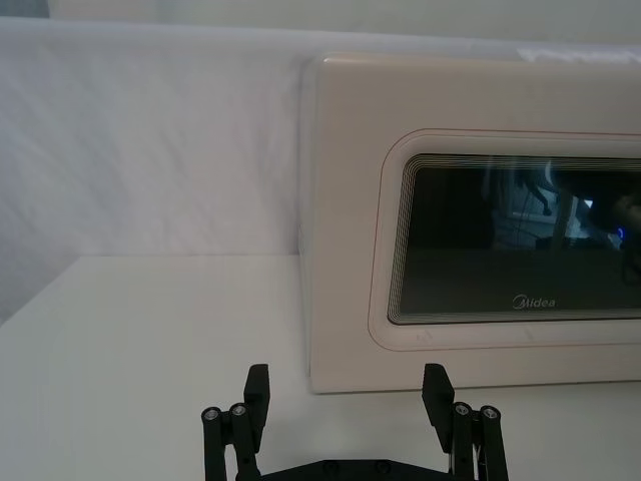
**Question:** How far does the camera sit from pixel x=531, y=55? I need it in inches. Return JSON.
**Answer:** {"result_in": 19.7}

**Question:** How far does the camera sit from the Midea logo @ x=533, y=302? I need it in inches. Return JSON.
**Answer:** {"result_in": 11.5}

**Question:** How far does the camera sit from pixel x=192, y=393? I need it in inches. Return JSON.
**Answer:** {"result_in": 13.1}

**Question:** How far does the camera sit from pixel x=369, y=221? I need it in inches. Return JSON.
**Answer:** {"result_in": 9.8}

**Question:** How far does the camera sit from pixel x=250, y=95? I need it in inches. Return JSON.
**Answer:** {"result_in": 19.0}

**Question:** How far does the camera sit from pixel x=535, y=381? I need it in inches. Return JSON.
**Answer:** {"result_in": 12.7}

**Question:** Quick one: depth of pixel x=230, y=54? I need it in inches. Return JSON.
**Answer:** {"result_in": 18.1}

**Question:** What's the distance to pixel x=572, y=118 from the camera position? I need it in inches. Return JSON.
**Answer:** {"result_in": 9.1}

